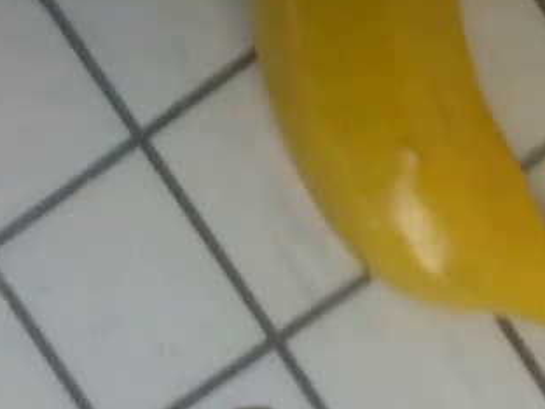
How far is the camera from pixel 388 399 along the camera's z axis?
0.22 metres

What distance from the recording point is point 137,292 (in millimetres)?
214

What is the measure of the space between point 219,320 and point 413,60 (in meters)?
0.07

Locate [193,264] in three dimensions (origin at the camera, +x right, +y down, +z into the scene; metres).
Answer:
(-0.016, 0.012, 0.215)

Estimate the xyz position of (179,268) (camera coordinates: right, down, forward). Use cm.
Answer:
(-1.9, 1.3, 21.5)

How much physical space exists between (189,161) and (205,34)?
26 mm

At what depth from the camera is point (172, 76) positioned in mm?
216

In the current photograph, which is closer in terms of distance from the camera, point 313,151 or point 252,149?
point 313,151

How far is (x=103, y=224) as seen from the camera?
0.21 metres

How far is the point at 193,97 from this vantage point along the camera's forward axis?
0.22 meters

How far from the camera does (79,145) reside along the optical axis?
0.21 metres

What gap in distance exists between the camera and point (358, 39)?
18.9 centimetres

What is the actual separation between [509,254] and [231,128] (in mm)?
59

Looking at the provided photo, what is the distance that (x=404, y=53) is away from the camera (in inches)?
7.47

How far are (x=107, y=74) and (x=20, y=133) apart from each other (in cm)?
2.1

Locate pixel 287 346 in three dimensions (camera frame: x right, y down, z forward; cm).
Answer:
(0.3, 2.9, 21.7)

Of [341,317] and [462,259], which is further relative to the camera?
[341,317]

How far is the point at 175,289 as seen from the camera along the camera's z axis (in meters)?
0.21

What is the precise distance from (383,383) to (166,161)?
6.4 cm

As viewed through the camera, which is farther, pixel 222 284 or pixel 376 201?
pixel 222 284
